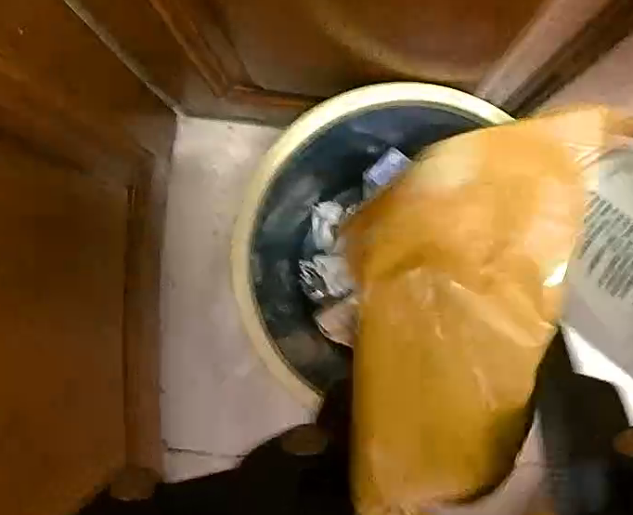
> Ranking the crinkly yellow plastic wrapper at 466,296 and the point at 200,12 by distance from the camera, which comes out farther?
The point at 200,12.
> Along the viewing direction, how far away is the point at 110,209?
43.5 cm.
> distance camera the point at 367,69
38.6 cm.
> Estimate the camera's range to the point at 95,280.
41.3 cm.
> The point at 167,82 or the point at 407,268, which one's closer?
The point at 407,268.
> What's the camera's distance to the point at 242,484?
8.1 cm.
